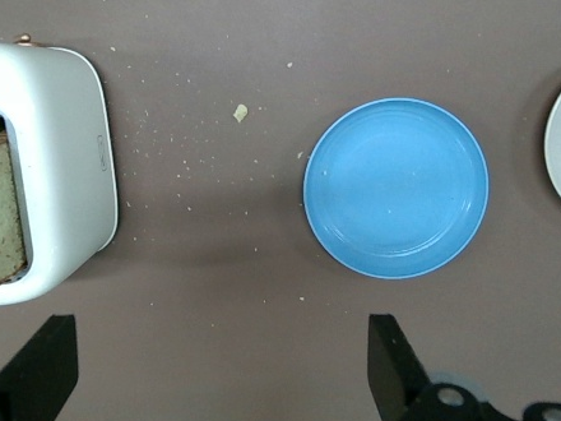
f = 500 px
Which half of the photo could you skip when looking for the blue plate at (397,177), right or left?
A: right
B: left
B: left

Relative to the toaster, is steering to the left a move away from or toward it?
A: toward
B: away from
A: toward

